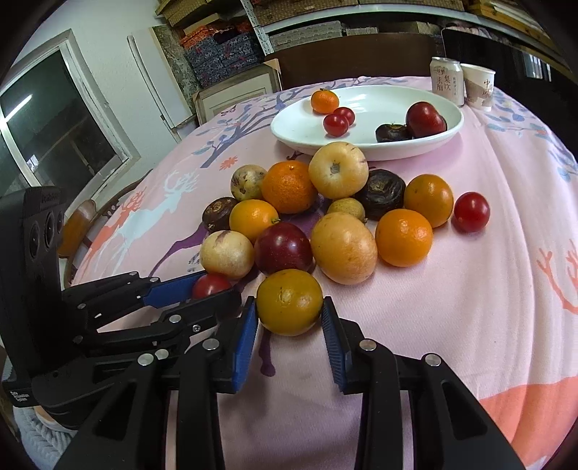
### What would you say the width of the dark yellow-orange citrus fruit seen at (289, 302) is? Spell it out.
thirty-four millimetres

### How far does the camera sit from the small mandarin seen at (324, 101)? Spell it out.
two hundred eighty-nine millimetres

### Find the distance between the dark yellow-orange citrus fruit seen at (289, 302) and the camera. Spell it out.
one hundred six millimetres

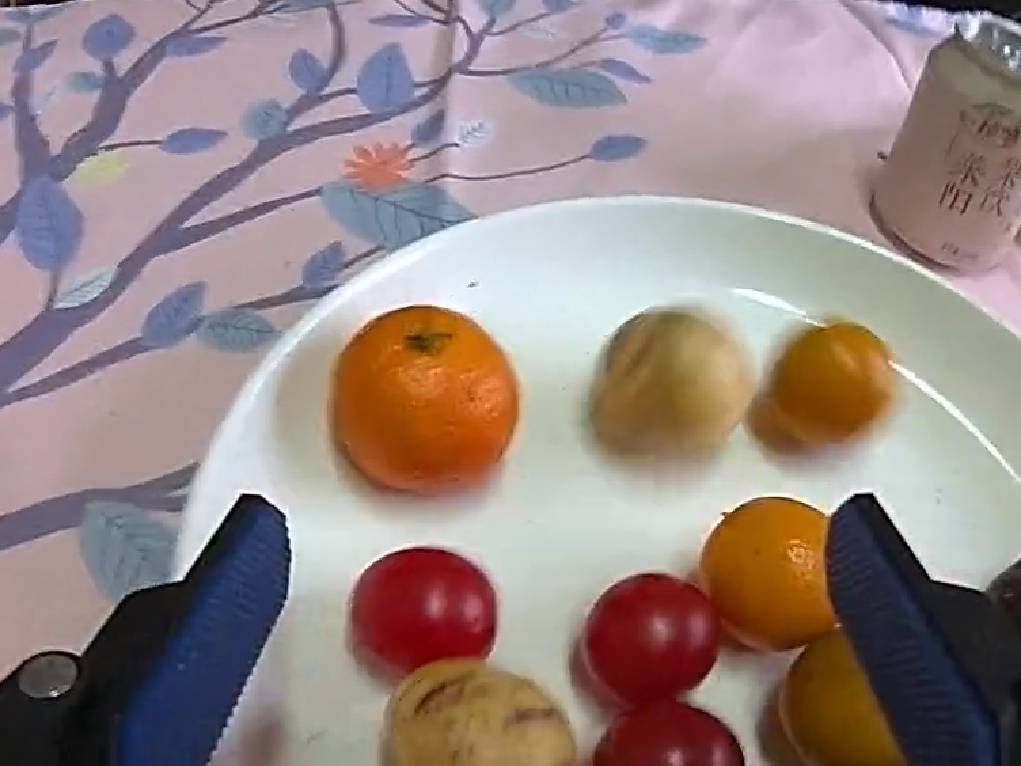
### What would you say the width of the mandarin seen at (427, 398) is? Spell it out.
forty-five millimetres

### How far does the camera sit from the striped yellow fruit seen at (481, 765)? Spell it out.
one hundred twenty-eight millimetres

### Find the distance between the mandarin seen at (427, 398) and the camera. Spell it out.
one hundred eighty-eight millimetres

